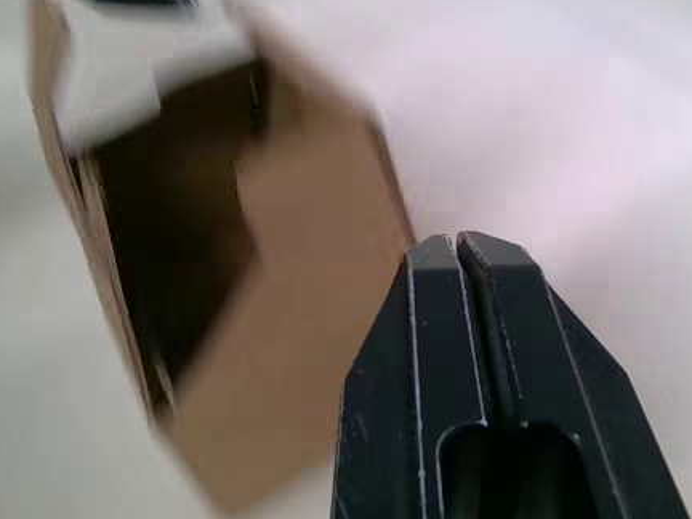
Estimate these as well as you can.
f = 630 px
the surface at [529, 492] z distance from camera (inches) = 2.4
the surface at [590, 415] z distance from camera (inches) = 2.3
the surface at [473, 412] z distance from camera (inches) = 2.4
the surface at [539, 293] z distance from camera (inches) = 2.8
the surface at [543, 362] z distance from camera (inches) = 2.5
